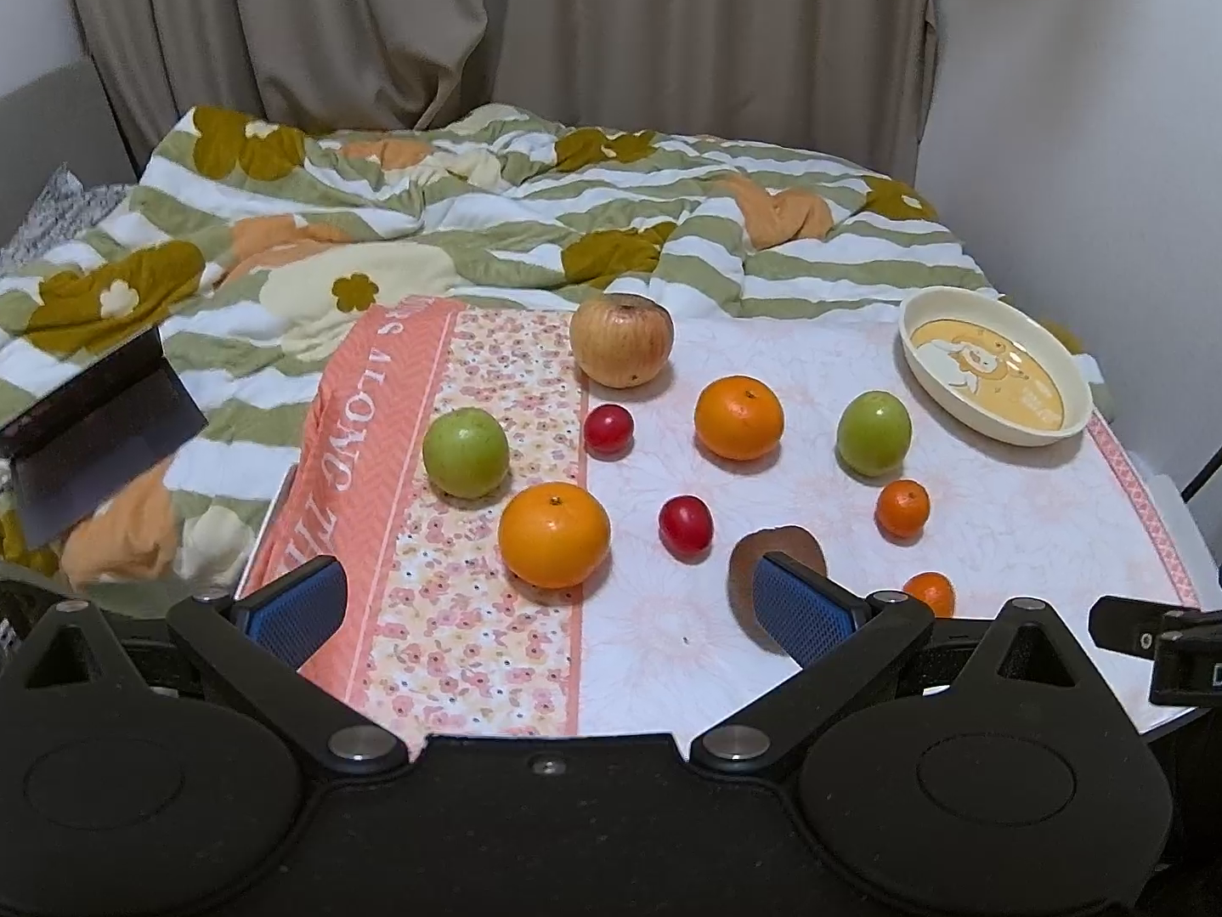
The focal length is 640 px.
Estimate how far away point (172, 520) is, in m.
0.619
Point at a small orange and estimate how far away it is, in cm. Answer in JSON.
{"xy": [741, 420], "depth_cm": 37.7}
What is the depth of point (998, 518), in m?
0.354
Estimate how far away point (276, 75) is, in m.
1.228
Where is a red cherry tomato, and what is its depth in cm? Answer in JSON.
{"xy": [684, 520], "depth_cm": 34.0}
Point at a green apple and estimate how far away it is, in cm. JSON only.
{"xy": [466, 443], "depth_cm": 35.8}
